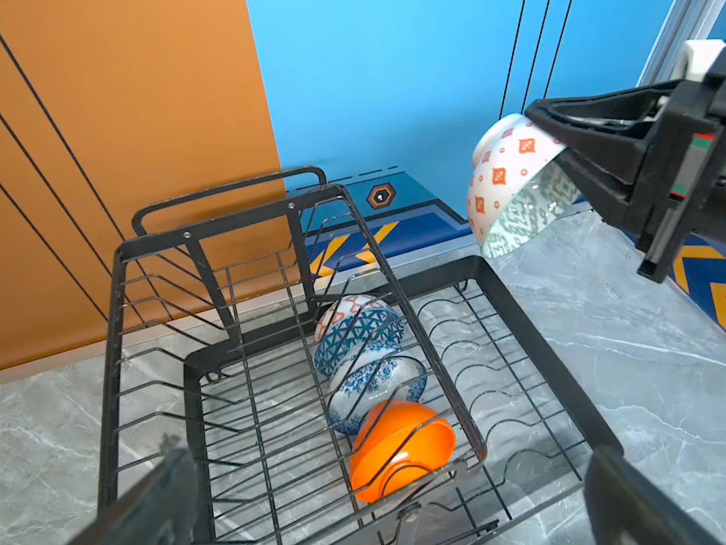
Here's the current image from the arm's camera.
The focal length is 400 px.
For alignment with the plain orange bowl seen at (414, 459), what lateral step should the arm take? [cm] 2.4cm right
From the jaws, how far left or right is the blue geometric bowl seen at (366, 336)? [cm] 2.6cm left
Depth estimate for the plain orange bowl seen at (414, 459), please. [cm] around 40.8cm
tcp to the blue geometric bowl seen at (366, 336) along the approach axis, how far
[cm] around 28.9cm
